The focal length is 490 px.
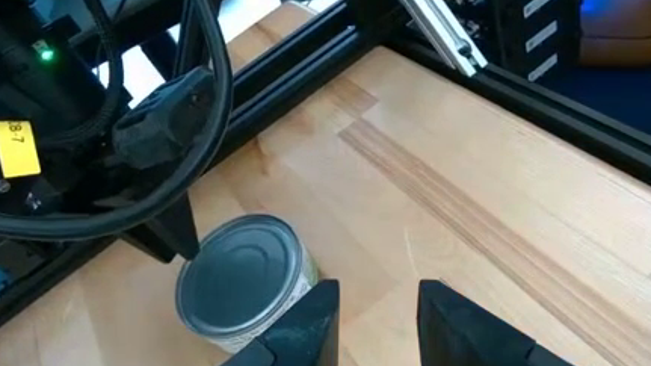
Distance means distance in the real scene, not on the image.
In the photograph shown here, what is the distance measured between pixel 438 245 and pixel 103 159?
0.187 m

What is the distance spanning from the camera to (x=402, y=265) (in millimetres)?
288

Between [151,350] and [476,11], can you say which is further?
[476,11]

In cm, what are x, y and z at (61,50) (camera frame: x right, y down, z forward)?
(-12.2, -6.1, 23.2)

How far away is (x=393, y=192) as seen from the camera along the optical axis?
32.7 centimetres

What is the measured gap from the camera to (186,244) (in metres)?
0.291

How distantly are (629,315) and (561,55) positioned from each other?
1.350 ft

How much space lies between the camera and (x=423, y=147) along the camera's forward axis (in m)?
0.344

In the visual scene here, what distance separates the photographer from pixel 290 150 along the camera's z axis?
0.395m

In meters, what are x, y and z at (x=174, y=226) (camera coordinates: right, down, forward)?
(-0.087, 0.025, 0.284)

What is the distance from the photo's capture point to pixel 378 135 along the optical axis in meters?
0.370

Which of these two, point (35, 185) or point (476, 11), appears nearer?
point (35, 185)

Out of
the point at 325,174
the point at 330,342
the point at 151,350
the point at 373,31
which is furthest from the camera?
the point at 373,31

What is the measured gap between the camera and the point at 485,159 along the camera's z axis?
31.7 cm

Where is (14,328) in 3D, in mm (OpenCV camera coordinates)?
(-245, 115, 380)

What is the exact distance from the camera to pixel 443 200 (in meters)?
0.308

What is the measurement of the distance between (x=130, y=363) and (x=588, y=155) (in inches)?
12.54

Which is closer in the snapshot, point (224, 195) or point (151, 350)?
point (151, 350)

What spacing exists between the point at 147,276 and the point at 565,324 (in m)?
0.284

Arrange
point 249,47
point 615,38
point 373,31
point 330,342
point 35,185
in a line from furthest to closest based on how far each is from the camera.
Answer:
point 615,38 → point 249,47 → point 373,31 → point 35,185 → point 330,342

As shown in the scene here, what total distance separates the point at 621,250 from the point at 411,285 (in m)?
0.110

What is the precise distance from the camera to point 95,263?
395 mm

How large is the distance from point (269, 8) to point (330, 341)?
1.777 feet
